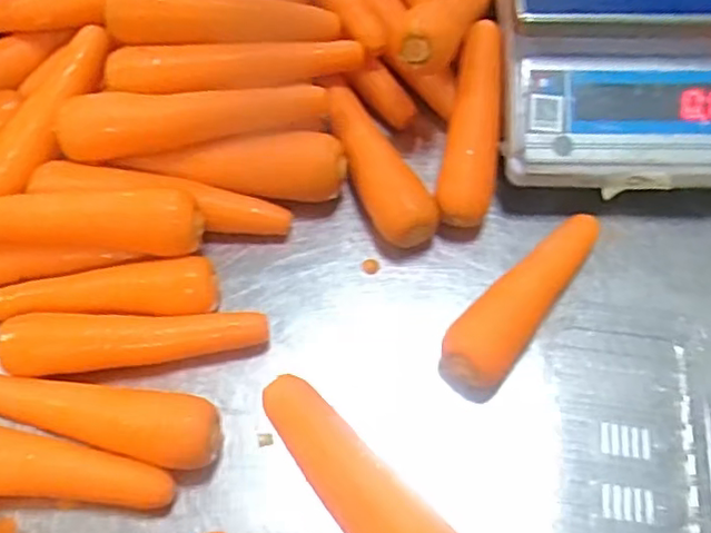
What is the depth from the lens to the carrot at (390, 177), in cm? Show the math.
Opposite edges: (329, 90), (434, 234)
Actual span across the view ≈ 14.6 cm
Span in pixels = √((434 - 329)² + (234 - 90)²) = 178 px
Focal length ≈ 690 px
Distance = focal length × actual span / span in pixels = 690 × 14.6 / 178 = 56.6 cm
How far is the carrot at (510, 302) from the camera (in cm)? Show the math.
Opposite edges: (581, 214), (456, 385)
Actual span across the view ≈ 15.5 cm
Span in pixels = √((581 - 456)² + (385 - 214)²) = 212 px
Distance = focal length × actual span / span in pixels = 690 × 15.5 / 212 = 50.4 cm
